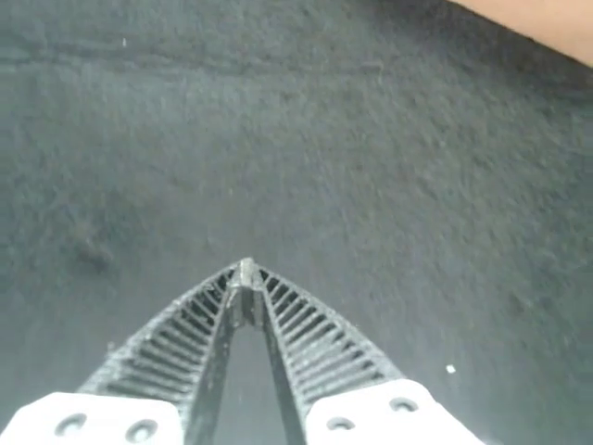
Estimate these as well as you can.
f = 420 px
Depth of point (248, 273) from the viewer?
It's 12 centimetres away.
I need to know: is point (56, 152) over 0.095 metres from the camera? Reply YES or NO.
YES
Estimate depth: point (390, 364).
Depth: 9 centimetres.
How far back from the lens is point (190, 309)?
Depth: 11 centimetres.
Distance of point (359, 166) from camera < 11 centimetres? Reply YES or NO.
NO
